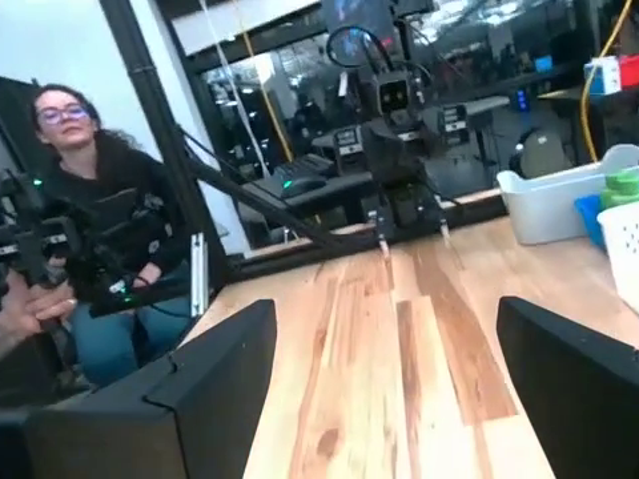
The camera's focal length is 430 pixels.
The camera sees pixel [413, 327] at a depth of 18.4in.
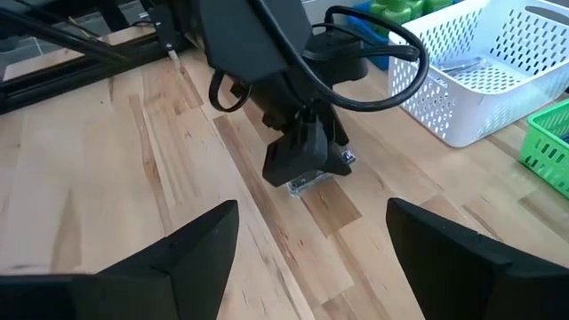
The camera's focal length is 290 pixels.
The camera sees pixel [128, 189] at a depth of 13.5in.
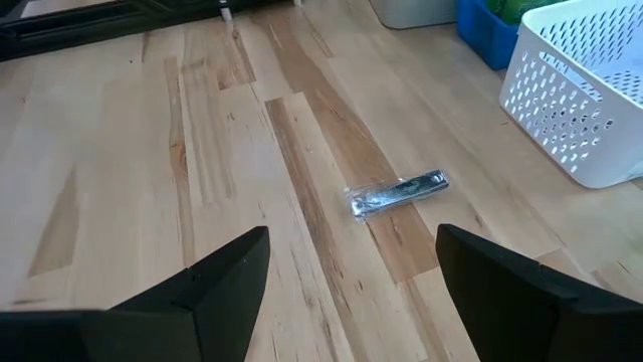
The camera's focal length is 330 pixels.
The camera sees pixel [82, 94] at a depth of 15.0in.
